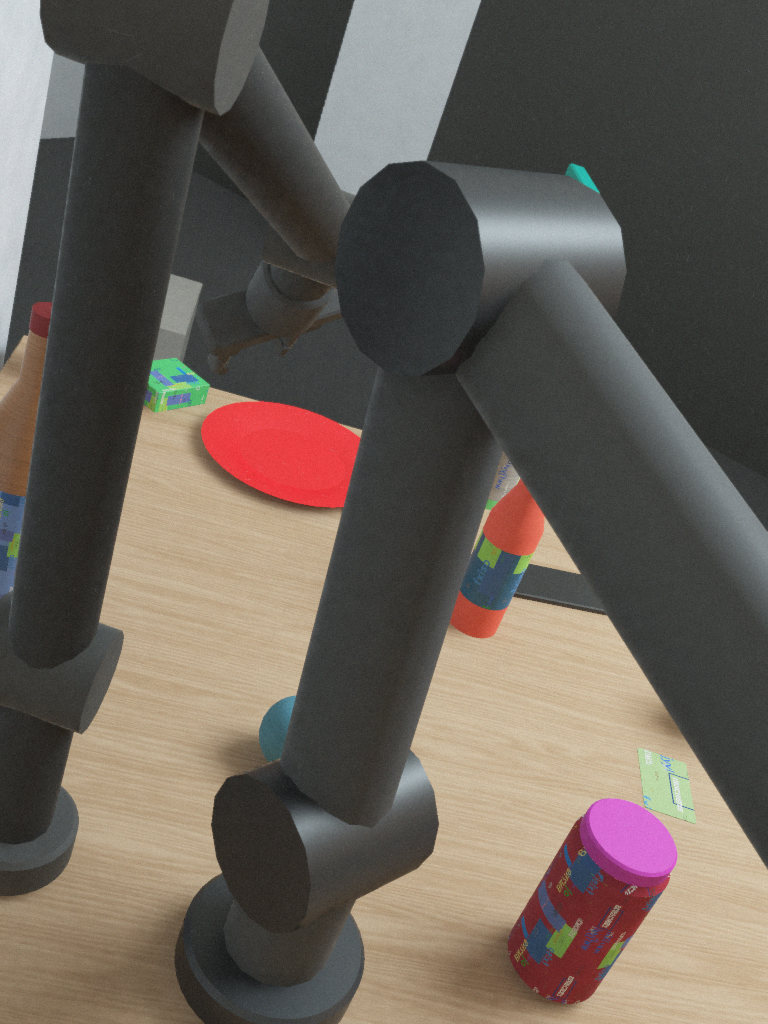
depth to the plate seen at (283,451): 1.42m
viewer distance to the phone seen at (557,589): 1.34m
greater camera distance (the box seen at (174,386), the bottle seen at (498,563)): the box
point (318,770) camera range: 0.66m
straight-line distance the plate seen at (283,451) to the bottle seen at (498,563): 0.37m
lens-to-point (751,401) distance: 4.27m
